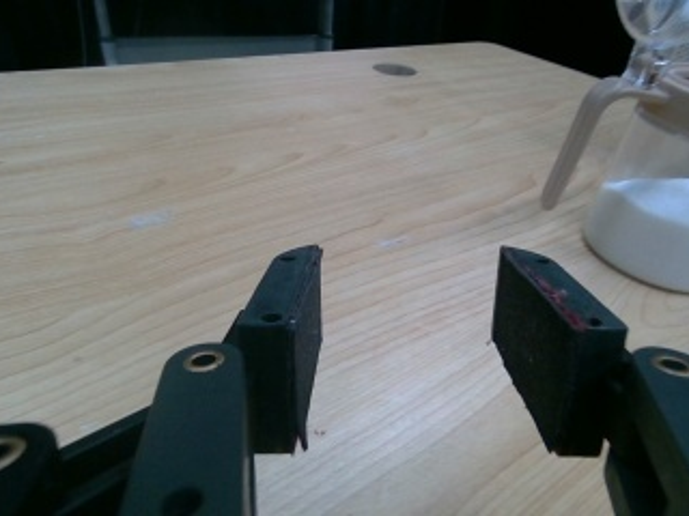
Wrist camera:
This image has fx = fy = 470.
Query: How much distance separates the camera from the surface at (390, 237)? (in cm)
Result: 25.0 centimeters.
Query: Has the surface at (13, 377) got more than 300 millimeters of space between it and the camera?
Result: No.
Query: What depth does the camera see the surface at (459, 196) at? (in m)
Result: 0.293 meters.
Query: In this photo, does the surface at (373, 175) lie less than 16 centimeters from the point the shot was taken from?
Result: No.
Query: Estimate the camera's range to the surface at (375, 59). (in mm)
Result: 547 millimeters.
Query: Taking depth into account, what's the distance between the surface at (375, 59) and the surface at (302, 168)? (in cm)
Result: 30.6 centimeters.
